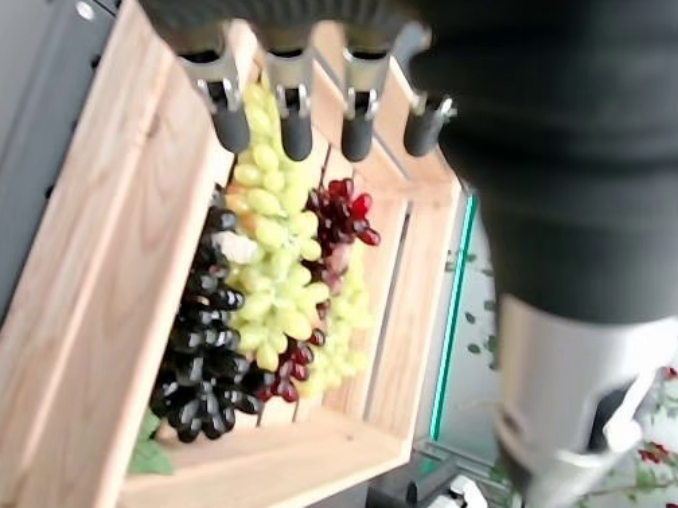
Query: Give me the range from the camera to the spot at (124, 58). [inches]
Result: 9.9 inches
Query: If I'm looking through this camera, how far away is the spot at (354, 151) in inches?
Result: 6.9 inches
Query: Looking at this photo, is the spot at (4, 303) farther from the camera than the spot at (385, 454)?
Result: no
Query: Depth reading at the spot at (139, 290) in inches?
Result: 7.1 inches
